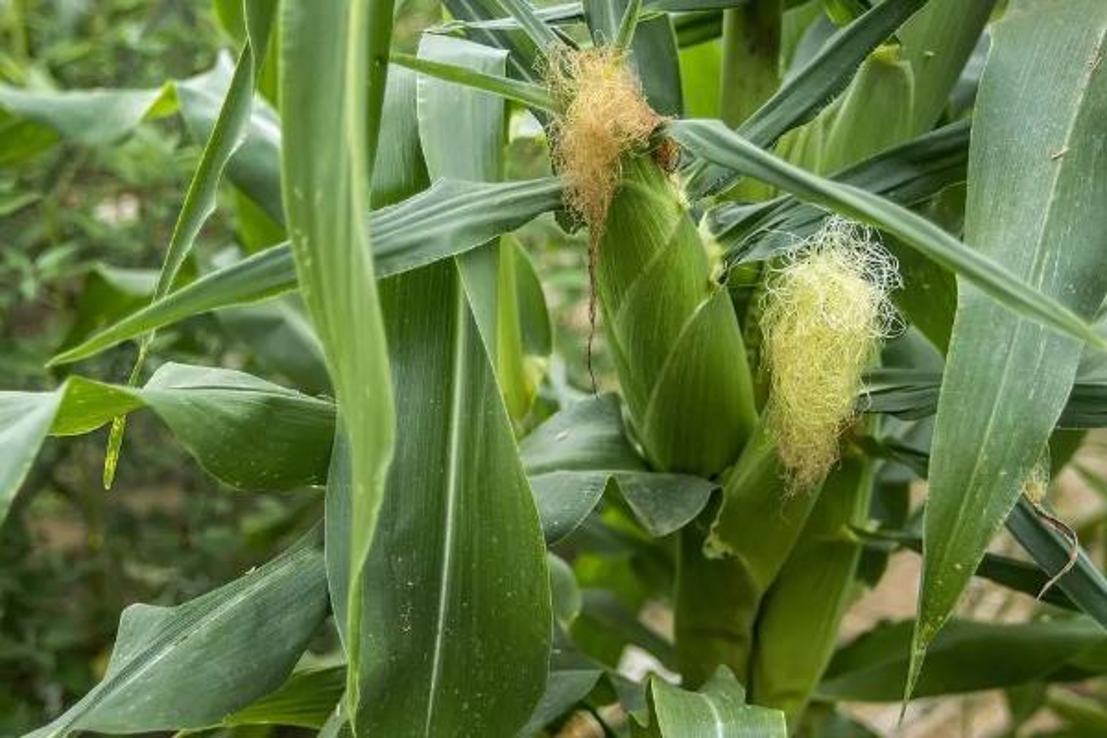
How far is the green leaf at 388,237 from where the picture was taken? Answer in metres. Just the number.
0.929
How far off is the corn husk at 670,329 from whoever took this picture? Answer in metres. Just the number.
1.061
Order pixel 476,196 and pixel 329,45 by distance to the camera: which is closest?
pixel 329,45
